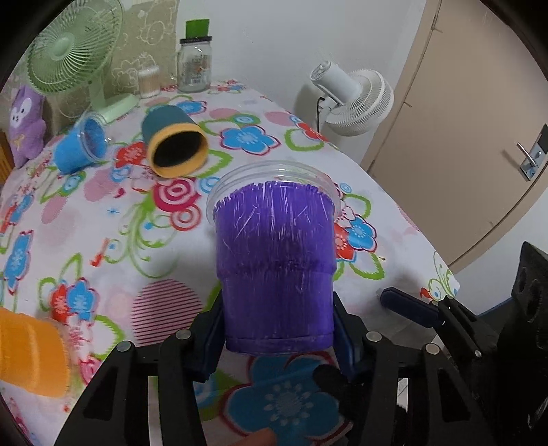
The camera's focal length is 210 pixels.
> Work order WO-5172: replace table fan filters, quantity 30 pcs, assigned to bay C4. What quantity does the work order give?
30 pcs
> Compare the depth of the flowered tablecloth at (103, 220) and pixel (153, 300); which is closer to the camera?
pixel (153, 300)
> Work out how far pixel (162, 329) is from the camera's viewpoint. In centimetres, please.
12.3
> Estimate the camera's range to the purple cup at (276, 261). In centimetres, please.
8.2
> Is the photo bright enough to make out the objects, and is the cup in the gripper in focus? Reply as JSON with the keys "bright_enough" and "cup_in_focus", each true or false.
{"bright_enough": true, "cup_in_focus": true}
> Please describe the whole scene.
A black gripper holds a purple cup above a table with a colourful flowered cloth. Other cups, a green fan and a jar with a dark green lid stand on the table. A white fan and a door with a metal handle are to the right.
> Please tell me the depth of the point at (175, 144) as seen from the camera. In centimetres, please.
22.1
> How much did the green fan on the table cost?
The photo can't show its price.
